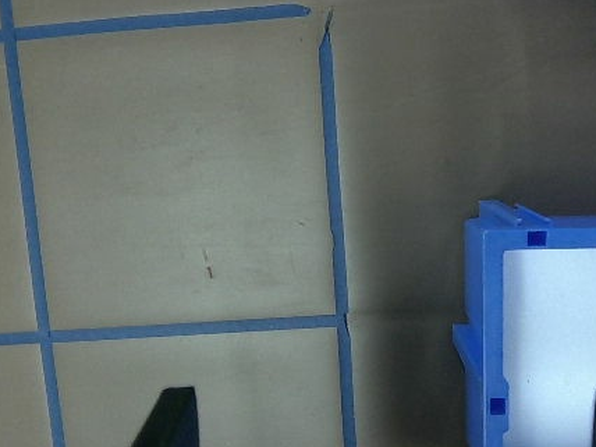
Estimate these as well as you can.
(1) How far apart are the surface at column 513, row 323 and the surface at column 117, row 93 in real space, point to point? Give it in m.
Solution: 0.346
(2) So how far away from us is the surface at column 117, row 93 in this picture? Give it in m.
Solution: 0.494
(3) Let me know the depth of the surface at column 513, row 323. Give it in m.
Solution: 0.482
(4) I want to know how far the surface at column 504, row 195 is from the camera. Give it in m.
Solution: 0.476
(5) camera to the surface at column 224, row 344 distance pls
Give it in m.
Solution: 0.516
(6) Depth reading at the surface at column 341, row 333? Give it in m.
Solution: 0.504
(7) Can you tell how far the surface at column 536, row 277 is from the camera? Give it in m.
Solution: 0.473
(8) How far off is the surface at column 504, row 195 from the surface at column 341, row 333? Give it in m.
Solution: 0.163
